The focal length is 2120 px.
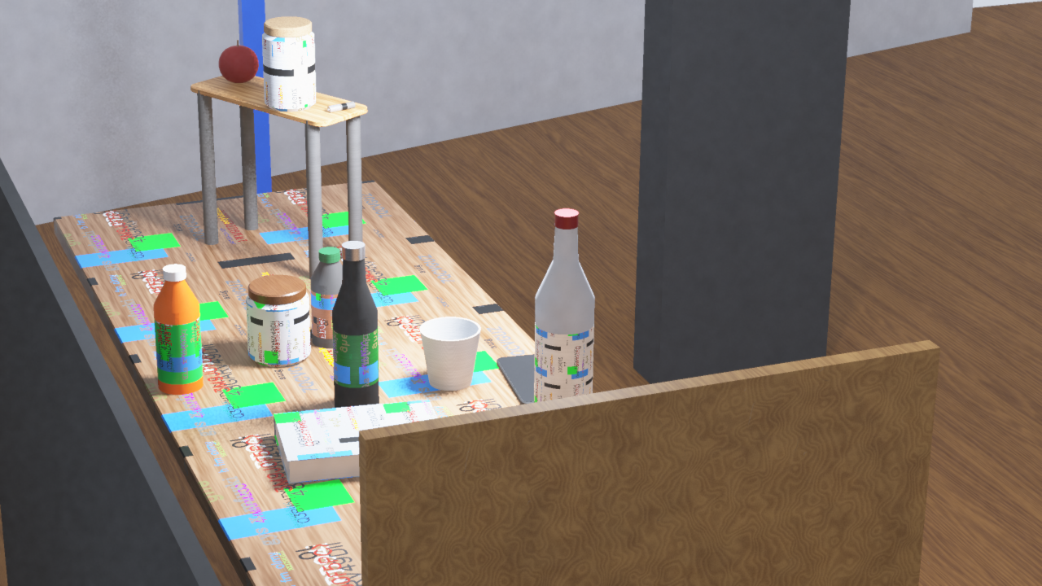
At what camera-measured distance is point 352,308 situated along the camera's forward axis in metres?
2.761

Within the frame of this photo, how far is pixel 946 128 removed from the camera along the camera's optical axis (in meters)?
6.956

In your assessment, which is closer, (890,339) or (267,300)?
(267,300)

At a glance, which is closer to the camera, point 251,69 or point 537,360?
point 537,360

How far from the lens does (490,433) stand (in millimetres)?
1881

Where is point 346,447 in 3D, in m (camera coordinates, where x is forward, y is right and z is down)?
(2.654, -0.219, 0.193)

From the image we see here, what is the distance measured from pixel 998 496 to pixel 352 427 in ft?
7.325

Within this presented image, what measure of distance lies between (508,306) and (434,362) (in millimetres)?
2632

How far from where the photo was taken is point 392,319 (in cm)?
311.9

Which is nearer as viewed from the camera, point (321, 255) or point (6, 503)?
point (321, 255)

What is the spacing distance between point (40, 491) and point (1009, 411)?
2.602m

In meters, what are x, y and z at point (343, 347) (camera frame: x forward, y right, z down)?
(2.780, -0.232, 0.071)

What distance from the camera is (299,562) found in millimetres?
2446

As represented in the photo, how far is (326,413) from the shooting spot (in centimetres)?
274.3

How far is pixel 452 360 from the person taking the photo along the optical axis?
2.863 m

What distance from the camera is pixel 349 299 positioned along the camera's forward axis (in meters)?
2.761

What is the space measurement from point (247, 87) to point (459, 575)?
1.551 m
